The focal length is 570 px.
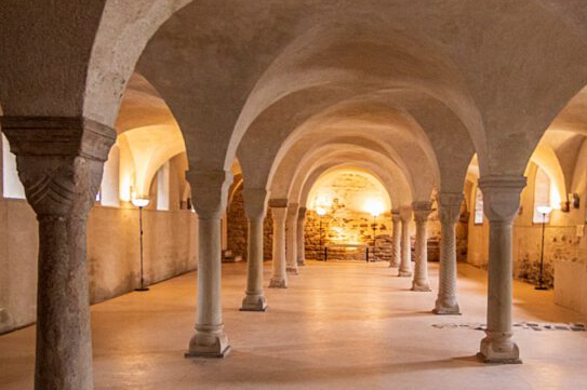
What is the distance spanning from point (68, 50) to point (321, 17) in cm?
289

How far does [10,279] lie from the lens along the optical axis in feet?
28.3

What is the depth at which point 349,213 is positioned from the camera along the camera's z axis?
24536 mm

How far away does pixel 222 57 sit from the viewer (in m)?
6.32

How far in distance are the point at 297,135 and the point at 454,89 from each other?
15.4 ft

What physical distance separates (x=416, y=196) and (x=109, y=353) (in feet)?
30.6

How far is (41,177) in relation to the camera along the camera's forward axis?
3389 millimetres

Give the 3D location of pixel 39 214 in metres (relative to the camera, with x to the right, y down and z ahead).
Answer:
(-1.46, 0.12, 3.49)

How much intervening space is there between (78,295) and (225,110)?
3621mm

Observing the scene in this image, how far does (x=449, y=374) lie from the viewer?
5.91m

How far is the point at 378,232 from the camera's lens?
2421 cm

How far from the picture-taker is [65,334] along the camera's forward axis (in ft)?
11.3

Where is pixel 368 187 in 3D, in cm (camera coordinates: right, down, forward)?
(332, -32, 2477)

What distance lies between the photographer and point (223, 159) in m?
6.89

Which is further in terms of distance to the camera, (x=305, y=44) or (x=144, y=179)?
(x=144, y=179)

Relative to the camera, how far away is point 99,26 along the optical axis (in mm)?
3223

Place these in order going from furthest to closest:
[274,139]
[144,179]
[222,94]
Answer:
1. [144,179]
2. [274,139]
3. [222,94]

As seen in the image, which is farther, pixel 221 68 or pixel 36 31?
pixel 221 68

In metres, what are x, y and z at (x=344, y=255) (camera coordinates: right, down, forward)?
(2.21, 2.58, 24.03)

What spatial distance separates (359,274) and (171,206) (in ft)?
18.8

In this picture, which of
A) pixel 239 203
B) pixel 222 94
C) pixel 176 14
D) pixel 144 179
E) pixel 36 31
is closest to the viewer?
pixel 36 31

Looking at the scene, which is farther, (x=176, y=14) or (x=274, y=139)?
(x=274, y=139)

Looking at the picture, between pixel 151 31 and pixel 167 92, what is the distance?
9.56ft
